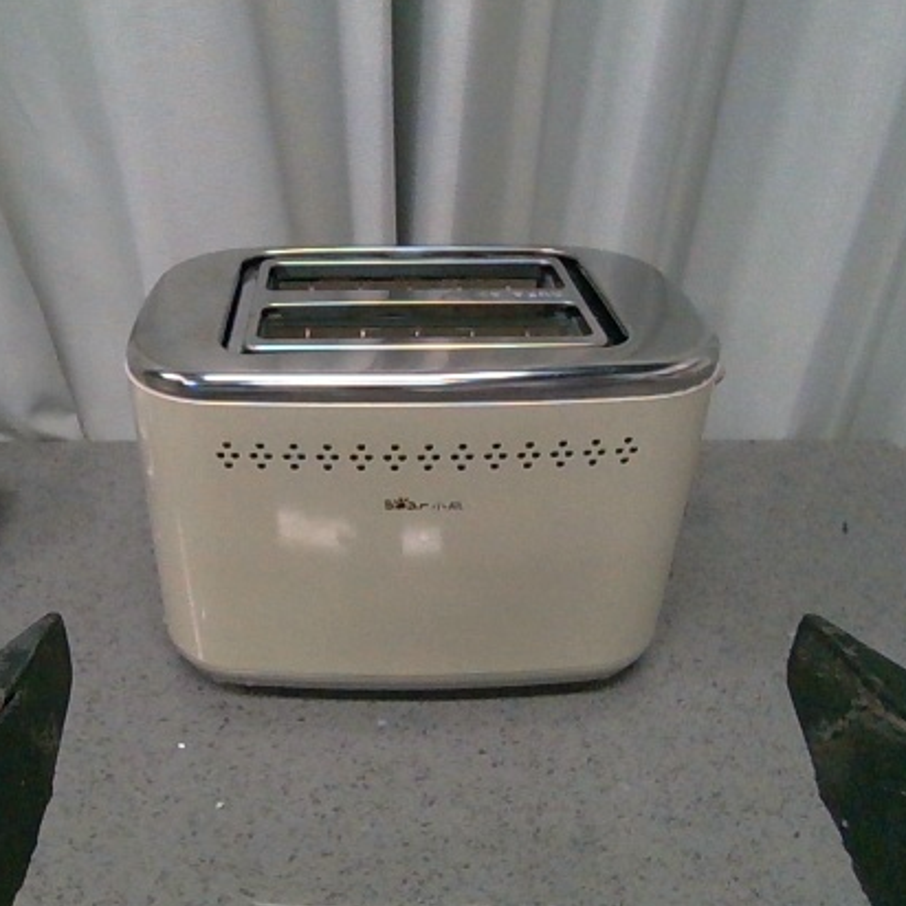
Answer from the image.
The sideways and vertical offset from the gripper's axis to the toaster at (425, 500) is 3 cm right and 13 cm down.
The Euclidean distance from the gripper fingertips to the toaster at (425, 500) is 26 cm.
